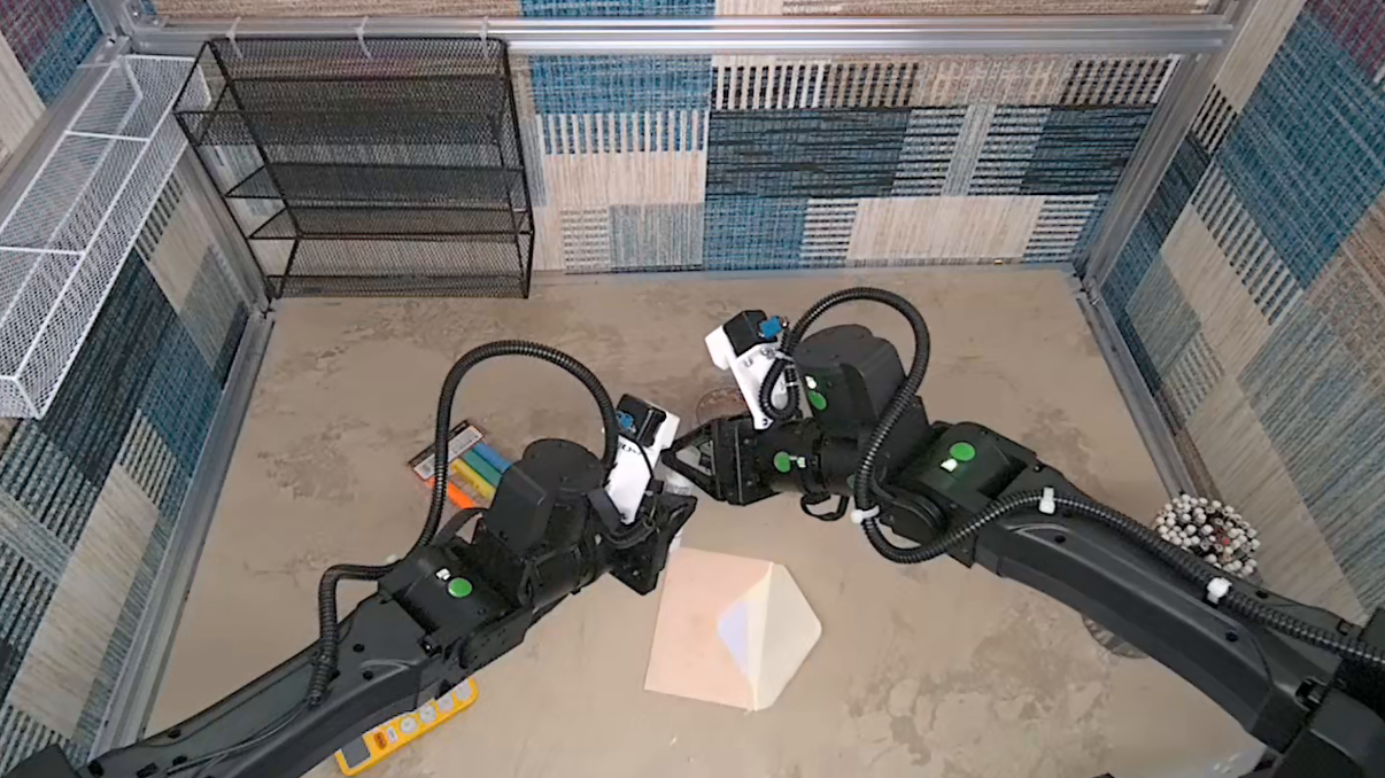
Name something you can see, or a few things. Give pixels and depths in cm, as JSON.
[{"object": "pink envelope", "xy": [732, 631], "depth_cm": 91.0}, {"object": "white letter paper", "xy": [742, 624], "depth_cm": 91.5}]
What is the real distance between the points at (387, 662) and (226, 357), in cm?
81.9
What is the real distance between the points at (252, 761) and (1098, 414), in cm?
99.6
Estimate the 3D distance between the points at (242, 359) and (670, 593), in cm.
69.1
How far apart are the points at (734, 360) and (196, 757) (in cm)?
43.5
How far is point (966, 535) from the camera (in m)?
0.52
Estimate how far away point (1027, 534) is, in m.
0.51
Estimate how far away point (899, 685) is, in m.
0.87
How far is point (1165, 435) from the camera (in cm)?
111.0
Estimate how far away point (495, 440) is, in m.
1.06
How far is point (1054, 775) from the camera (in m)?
0.82
